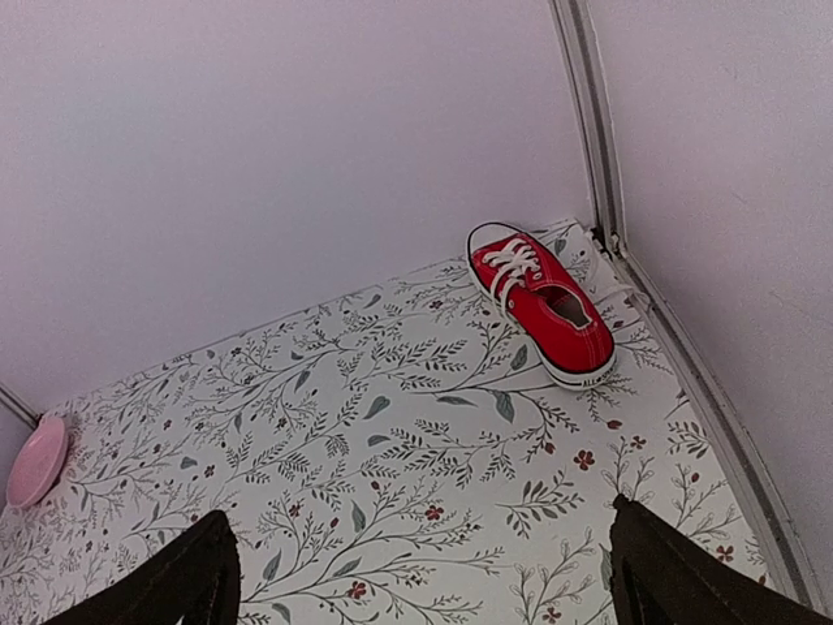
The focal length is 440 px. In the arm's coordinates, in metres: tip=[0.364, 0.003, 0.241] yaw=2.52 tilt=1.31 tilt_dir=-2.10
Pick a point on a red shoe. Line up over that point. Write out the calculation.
Red shoe: pixel (513, 267)
Going straight down, the gripper lands: below the image
Error right in the image ≈ 0.037 m
Error up in the image ≈ 0.313 m
Image right, in the arm's axes = (cos(yaw), sin(yaw)) = (cos(2.52), sin(2.52)) = (-0.813, 0.582)
Image up, in the arm's axes = (-sin(yaw), cos(yaw)) = (-0.582, -0.813)
Move = error right × image right + error up × image up = 0.037 × (-0.813, 0.582) + 0.313 × (-0.582, -0.813) = (-0.212, -0.233) m
Goal = tip + move = (0.364, 0.003) + (-0.212, -0.233) = (0.152, -0.230) m
Distance to move = √((-0.212)² + (-0.233)²) = 0.315 m
Lined up to begin with (within 0.02 m)? 0.315 ≥ 0.02, so no
